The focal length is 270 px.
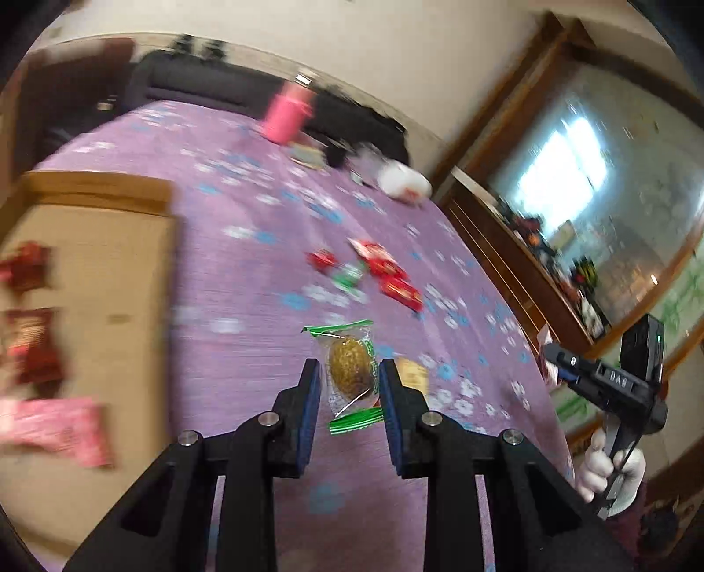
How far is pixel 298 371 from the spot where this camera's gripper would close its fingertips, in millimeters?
88

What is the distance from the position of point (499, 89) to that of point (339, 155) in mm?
1541

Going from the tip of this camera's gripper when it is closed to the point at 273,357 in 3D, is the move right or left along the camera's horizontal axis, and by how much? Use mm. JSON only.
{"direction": "left", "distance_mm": 59}

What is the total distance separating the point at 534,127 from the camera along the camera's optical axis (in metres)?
1.163

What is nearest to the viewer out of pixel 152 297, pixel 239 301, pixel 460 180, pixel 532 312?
pixel 152 297

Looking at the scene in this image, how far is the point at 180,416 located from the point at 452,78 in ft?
7.171

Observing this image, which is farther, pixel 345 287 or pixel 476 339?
pixel 476 339

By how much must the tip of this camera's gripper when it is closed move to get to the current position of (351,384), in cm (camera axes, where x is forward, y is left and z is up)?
(-1.1, -0.1, -0.6)

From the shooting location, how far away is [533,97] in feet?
3.356

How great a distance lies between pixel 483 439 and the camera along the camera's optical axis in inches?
2.72

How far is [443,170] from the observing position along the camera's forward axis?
160.4cm

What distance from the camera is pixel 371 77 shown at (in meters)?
1.315

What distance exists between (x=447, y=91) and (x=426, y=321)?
1938 millimetres

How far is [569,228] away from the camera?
95.7cm

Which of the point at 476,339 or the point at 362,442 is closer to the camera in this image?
the point at 362,442

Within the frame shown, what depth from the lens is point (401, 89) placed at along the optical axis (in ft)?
4.606

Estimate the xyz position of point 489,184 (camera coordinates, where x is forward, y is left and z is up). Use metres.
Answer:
(1.452, -0.883, 0.711)

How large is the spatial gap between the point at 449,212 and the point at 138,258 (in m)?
1.556

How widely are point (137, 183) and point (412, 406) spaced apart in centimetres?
29.5

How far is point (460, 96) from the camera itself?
1463 millimetres

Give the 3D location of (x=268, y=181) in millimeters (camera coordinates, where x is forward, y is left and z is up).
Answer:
(381, 127, 178)

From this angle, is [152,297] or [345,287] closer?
[152,297]

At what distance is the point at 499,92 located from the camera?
118.6cm

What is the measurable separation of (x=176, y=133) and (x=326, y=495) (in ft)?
1.840

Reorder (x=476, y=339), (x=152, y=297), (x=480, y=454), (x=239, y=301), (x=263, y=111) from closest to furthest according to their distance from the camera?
(x=480, y=454) < (x=152, y=297) < (x=239, y=301) < (x=476, y=339) < (x=263, y=111)

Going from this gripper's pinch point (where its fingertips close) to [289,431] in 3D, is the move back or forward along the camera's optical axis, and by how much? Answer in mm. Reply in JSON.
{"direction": "back", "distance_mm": 58}

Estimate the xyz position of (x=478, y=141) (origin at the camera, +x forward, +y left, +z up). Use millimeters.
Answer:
(1379, -818, 981)
